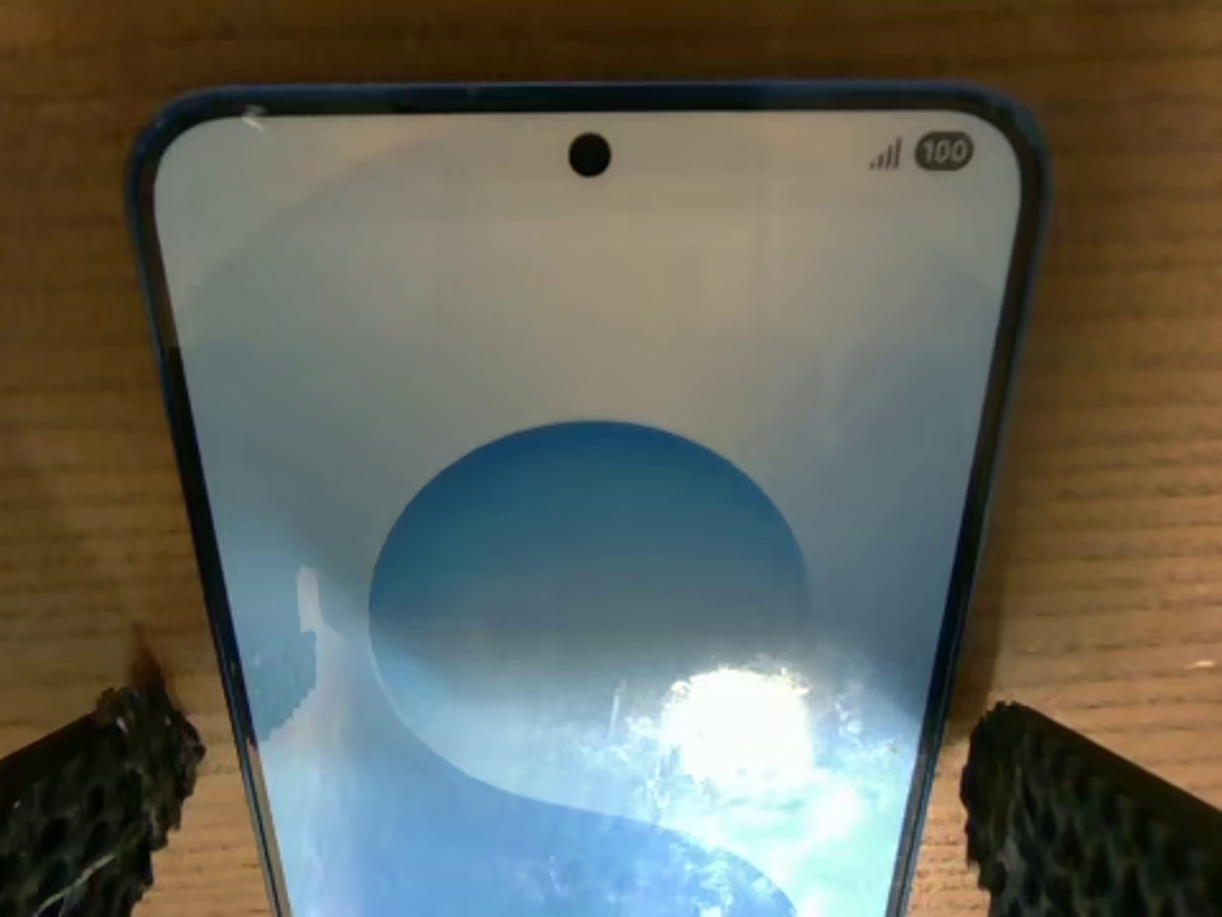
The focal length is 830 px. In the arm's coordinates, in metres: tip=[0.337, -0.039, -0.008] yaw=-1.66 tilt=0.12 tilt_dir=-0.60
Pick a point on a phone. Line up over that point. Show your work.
Phone: pixel (586, 329)
Going straight down, the gripper lands at: (566, 751)
Offset right in the picture ≈ 0.002 m
Offset up in the picture ≈ 0.049 m
Picture right, in the arm's axes = (cos(yaw), sin(yaw)) = (cos(-1.66), sin(-1.66)) = (-0.089, -0.996)
Picture up, in the arm's axes = (-sin(yaw), cos(yaw)) = (0.996, -0.089)
Move = offset right × picture right + offset up × picture up = 0.002 × (-0.089, -0.996) + 0.049 × (0.996, -0.089) = (0.049, -0.006) m
New position = tip + move = (0.337, -0.039) + (0.049, -0.006) = (0.386, -0.045) m
Distance to move = √(0.049² + (-0.006)²) = 0.049 m
Lined up to begin with (within 0.02 m)? 0.049 ≥ 0.02, so no
